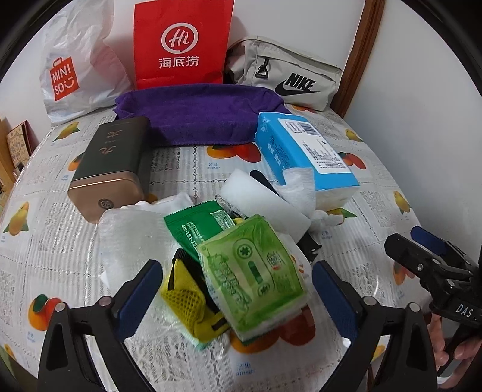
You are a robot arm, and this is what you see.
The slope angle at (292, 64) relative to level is 60 deg.
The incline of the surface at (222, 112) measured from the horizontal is 3 deg.
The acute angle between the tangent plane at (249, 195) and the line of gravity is 46 deg.
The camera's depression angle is 49 deg.
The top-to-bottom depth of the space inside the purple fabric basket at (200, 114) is 3.2 centimeters.
